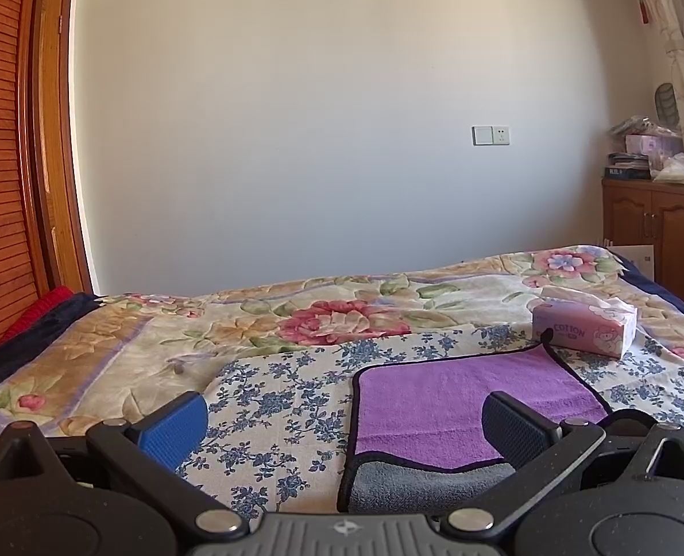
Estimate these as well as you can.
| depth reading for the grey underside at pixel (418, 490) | 11.8 inches |
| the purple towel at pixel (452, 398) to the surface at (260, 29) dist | 69.7 inches |
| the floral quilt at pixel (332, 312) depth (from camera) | 37.1 inches |
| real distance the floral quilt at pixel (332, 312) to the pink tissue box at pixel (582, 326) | 21.2 inches |
